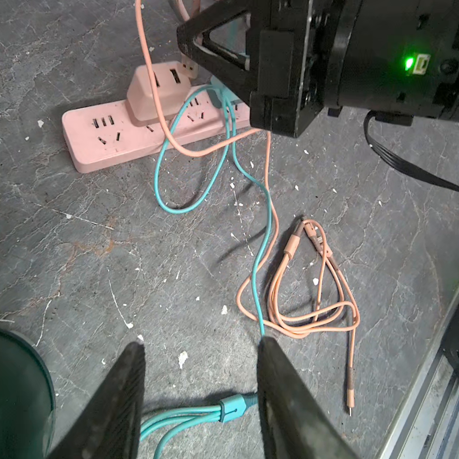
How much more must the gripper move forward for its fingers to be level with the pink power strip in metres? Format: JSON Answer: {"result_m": 0.171}
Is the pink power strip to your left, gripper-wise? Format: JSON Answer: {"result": true}
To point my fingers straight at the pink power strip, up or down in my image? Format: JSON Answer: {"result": "up"}
